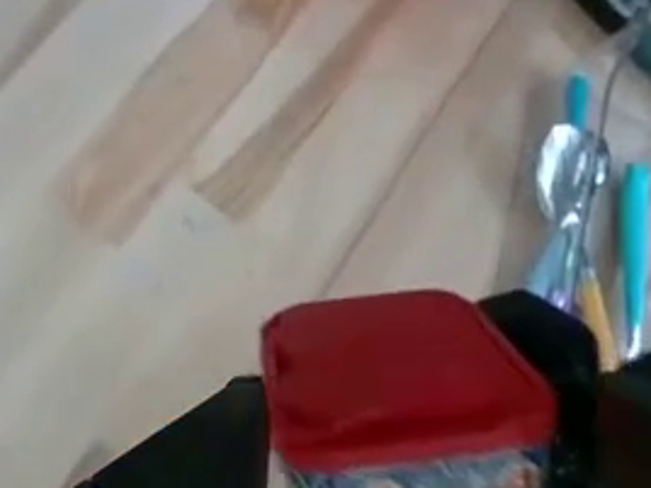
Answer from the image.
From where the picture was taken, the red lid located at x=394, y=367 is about 13.4 cm away.
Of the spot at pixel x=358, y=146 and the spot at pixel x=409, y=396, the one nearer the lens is the spot at pixel x=409, y=396.
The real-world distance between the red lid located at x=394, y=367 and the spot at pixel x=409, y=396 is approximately 1.1 cm.
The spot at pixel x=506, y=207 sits 49.1 cm from the camera.
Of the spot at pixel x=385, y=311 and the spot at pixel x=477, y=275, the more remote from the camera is the spot at pixel x=477, y=275.
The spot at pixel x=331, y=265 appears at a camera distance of 43.6 cm.
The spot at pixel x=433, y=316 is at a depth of 15.4 cm.
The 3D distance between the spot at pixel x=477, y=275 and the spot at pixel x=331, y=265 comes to 9.7 cm.
